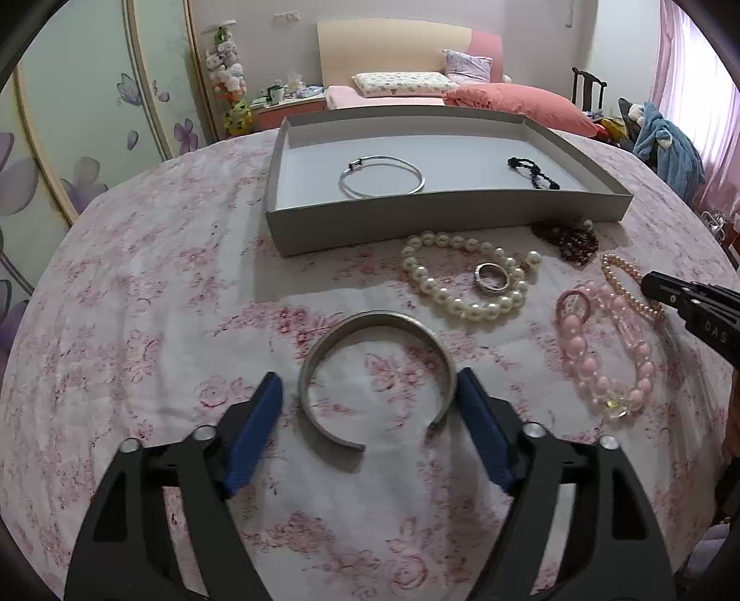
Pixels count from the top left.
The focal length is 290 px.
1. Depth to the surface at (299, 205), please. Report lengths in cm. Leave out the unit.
20.4
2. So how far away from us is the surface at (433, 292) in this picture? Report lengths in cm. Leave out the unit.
14.8
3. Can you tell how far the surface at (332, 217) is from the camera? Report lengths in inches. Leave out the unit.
6.0
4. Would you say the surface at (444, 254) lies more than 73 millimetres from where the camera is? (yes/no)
Yes
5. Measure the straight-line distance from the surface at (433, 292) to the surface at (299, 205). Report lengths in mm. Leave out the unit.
124
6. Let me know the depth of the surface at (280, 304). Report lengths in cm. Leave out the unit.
14.9
